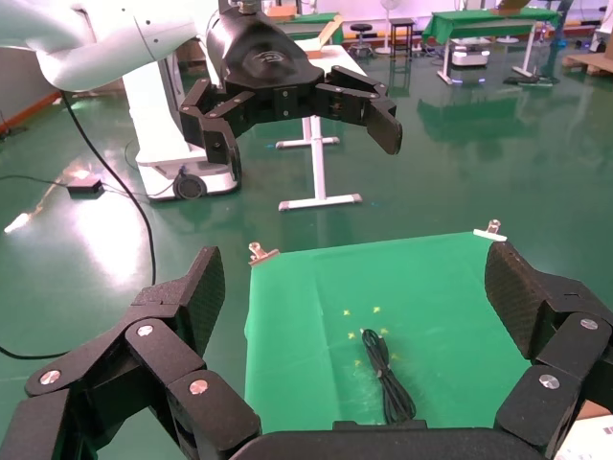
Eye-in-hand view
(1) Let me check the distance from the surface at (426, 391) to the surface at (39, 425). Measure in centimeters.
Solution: 59.5 cm
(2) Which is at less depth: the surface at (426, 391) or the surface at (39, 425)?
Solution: The surface at (39, 425)
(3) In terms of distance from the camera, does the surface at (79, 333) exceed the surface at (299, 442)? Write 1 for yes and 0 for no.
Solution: 1
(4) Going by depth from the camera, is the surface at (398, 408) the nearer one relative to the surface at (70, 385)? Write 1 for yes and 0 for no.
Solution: 0
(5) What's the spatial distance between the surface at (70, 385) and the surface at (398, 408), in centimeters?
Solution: 54.4 cm
